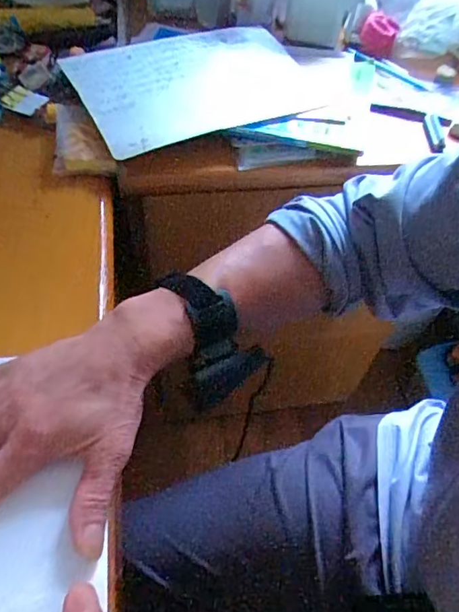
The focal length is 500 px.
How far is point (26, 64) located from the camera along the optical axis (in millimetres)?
600

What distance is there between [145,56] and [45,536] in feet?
1.785

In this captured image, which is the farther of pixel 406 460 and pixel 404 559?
pixel 406 460

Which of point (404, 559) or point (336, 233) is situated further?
point (404, 559)

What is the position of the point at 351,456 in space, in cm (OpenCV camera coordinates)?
(13.0, 16.1, 52.7)

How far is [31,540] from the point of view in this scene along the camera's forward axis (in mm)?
320

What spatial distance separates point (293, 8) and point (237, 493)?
63.9 cm

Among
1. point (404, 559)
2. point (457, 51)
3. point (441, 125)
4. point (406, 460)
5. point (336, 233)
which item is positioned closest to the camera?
point (336, 233)

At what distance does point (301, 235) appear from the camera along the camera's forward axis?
392 mm

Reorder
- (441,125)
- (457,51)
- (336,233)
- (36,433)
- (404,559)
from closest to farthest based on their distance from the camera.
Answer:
(36,433) → (336,233) → (404,559) → (441,125) → (457,51)

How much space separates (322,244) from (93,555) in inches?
10.57

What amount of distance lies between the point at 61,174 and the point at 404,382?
33.70 inches

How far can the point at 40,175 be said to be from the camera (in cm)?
51.3

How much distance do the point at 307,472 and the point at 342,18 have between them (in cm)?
60.3

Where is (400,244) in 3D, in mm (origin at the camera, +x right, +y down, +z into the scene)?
(129, -47, 374)

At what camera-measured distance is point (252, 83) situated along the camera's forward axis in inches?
27.73

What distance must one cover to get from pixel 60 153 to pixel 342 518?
0.474 meters

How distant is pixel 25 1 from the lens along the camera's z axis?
0.664 meters

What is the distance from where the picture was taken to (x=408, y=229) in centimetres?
36.5

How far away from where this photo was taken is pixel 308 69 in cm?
68.3

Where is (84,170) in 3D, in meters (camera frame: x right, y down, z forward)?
(-0.151, -0.141, 0.522)

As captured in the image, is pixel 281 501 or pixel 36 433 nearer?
pixel 36 433

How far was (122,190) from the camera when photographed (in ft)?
1.804
